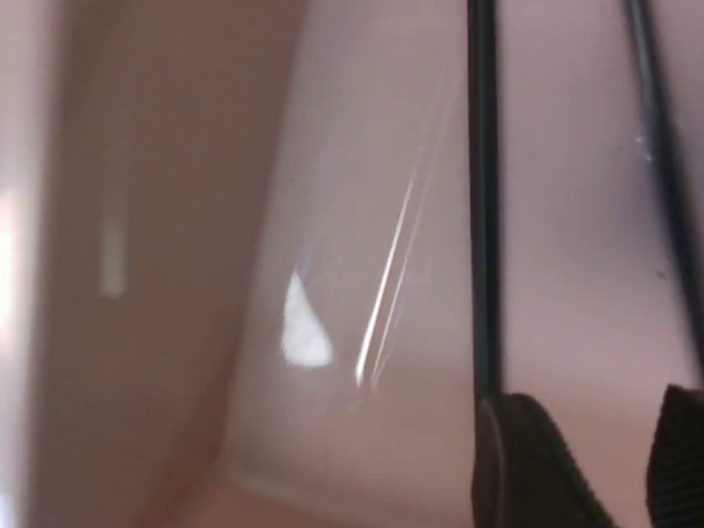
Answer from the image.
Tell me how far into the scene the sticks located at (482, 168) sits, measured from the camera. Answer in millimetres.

189 mm.

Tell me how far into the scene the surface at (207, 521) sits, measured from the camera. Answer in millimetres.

203 mm.

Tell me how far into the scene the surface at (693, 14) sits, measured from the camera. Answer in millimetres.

177 mm.

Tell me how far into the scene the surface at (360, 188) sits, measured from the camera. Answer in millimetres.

194 mm.

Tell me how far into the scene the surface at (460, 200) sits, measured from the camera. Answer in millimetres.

193 mm.

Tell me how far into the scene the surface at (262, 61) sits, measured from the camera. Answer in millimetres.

184 mm.

